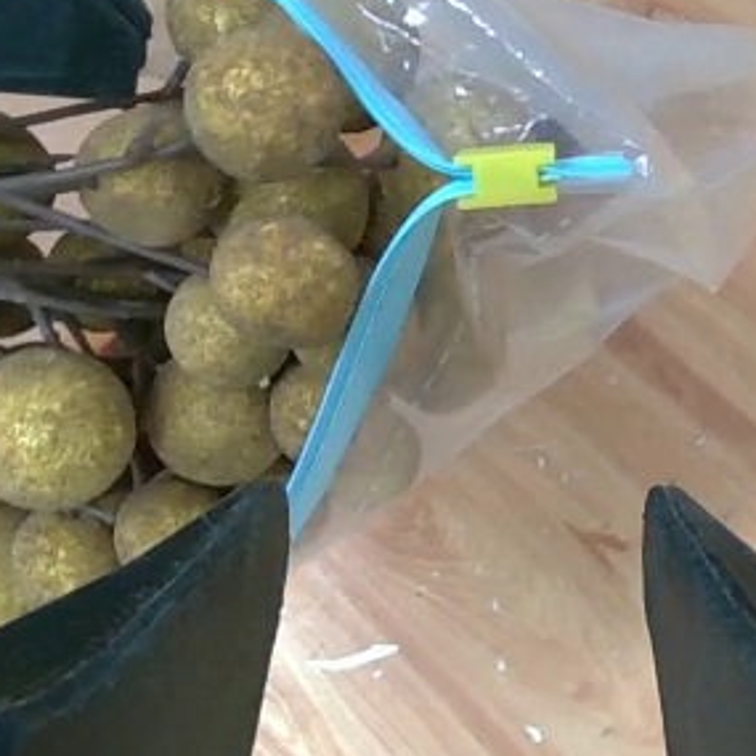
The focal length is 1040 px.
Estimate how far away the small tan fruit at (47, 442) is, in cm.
18.6
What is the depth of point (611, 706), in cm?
36.2
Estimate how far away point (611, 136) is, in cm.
17.5
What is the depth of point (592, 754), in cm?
35.9
